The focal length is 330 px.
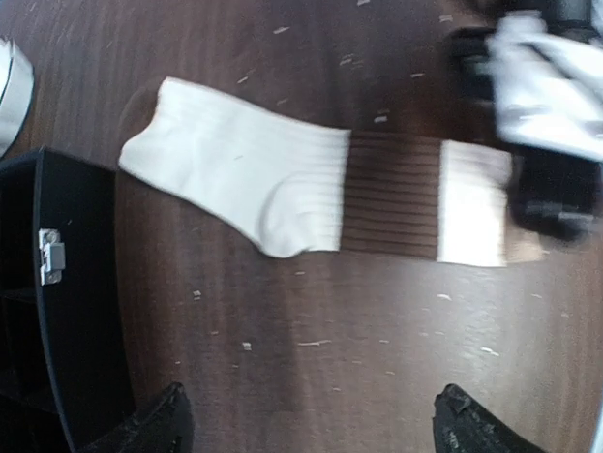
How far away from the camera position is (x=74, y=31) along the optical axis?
0.243m

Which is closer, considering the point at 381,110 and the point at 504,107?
the point at 504,107

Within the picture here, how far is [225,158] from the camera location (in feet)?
0.685

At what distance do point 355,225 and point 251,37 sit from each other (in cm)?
16.0

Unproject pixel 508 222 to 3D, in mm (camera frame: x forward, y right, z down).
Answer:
(187, 137, -4)

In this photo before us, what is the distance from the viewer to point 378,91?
0.203m

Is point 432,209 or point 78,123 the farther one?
point 78,123

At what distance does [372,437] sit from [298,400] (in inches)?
2.34

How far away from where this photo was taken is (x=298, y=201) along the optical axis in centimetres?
20.3

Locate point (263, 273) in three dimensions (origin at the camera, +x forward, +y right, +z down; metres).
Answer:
(0.205, -0.024, 0.030)

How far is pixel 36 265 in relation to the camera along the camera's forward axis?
0.141m

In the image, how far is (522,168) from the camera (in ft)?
0.256

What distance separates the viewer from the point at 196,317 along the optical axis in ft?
0.683

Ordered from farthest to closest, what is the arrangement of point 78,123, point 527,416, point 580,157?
point 78,123
point 527,416
point 580,157

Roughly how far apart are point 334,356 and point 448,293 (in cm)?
8.4

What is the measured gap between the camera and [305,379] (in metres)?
0.197

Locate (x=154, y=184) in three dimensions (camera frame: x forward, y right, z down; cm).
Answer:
(21.6, -10.5, -3.0)

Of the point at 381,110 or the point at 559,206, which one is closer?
the point at 559,206

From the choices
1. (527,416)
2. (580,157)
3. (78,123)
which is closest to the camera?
(580,157)

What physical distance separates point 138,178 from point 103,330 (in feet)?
0.369

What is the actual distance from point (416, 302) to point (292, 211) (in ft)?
0.318

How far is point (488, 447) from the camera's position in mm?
57

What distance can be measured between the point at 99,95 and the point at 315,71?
18.5 cm
